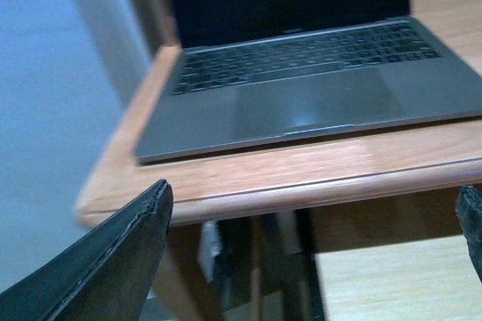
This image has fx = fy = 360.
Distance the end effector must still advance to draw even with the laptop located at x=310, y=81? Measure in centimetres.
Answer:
24.2 cm
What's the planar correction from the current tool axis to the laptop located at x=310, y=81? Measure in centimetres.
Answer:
Right 1.8 cm / down 7.0 cm
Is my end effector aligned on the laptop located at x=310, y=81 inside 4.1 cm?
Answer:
No
